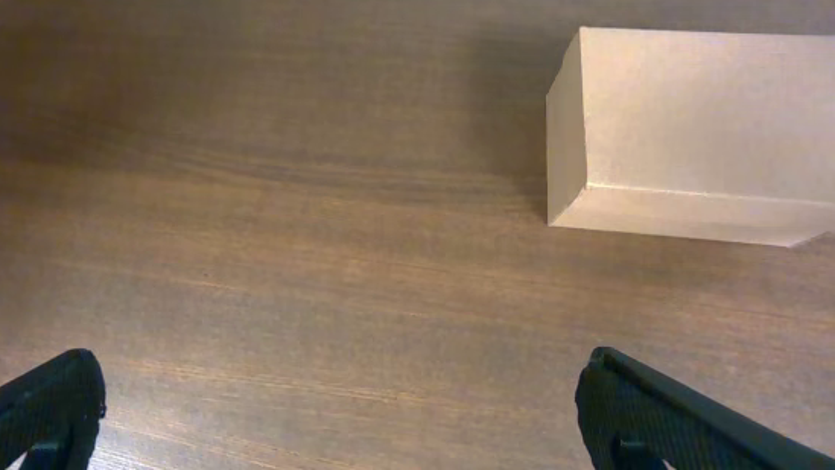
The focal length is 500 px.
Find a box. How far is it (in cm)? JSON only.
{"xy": [691, 113], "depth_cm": 34.8}
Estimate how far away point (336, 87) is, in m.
0.51
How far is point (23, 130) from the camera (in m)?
0.53
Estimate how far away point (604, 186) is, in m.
0.34
